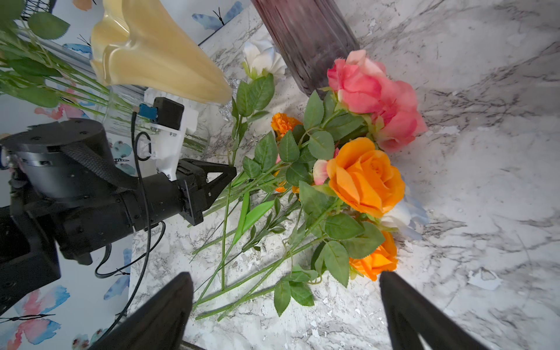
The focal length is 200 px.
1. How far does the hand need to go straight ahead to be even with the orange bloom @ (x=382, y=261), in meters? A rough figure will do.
Estimated 0.09 m.
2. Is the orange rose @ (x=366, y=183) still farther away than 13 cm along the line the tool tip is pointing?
no
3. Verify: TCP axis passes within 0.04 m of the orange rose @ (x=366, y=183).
no
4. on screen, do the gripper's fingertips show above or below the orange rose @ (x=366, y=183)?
In the 2D image, the gripper's fingertips are below the orange rose @ (x=366, y=183).
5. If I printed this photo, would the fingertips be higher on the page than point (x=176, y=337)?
Yes.
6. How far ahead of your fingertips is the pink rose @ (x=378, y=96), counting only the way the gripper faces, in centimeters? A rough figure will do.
The pink rose @ (x=378, y=96): 16 cm.
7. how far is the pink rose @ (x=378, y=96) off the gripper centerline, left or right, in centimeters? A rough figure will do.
10 cm to the right or so.
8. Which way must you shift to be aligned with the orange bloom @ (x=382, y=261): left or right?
right
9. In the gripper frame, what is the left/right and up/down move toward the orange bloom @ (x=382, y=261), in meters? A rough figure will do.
Shift 0.11 m to the right and 0.09 m down.
